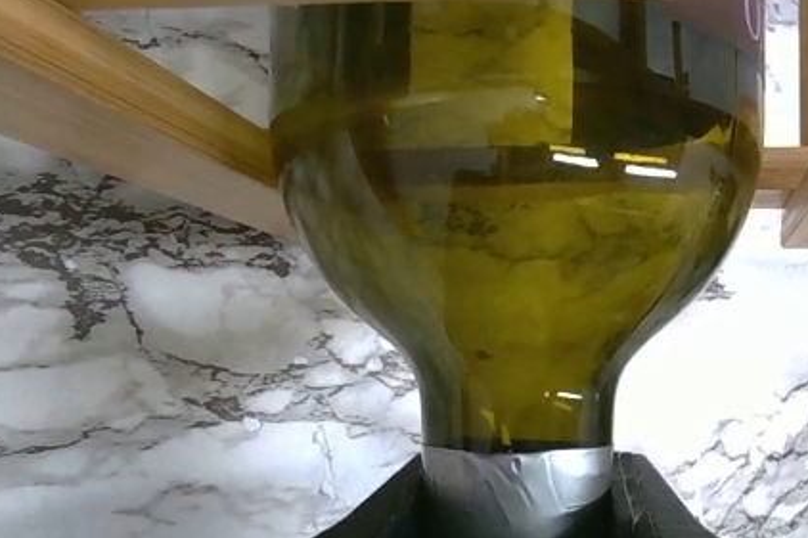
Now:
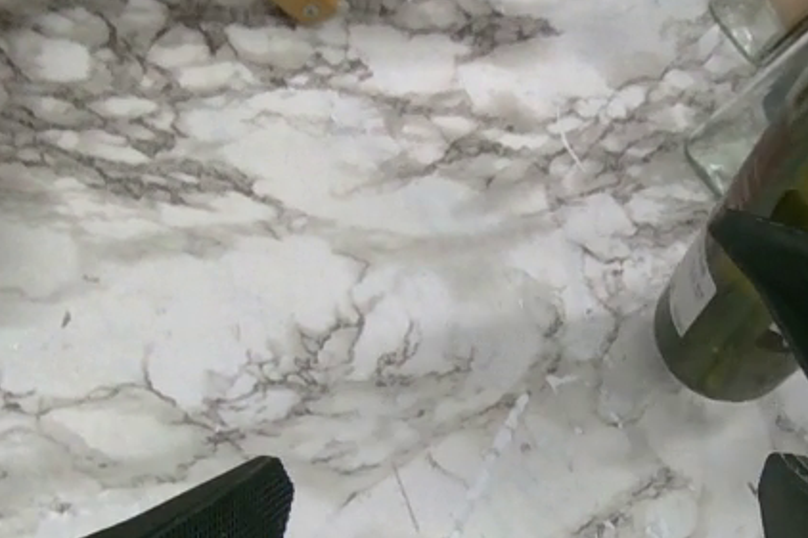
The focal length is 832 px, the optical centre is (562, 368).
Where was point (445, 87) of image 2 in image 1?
hidden
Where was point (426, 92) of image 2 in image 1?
hidden
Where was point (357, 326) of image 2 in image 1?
out of view
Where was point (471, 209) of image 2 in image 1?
out of view
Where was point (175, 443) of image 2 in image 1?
out of view
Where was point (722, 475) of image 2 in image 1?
out of view
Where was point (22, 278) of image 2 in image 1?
out of view
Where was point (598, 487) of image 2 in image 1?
out of view
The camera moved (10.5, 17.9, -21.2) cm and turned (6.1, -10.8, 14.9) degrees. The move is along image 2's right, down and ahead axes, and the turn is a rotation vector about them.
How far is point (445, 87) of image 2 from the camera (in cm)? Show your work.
Match in image 1: hidden, so can't triangulate
Depth ≈ 43.7 cm
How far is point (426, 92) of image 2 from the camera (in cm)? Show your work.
Match in image 1: hidden, so can't triangulate
Depth ≈ 43.0 cm
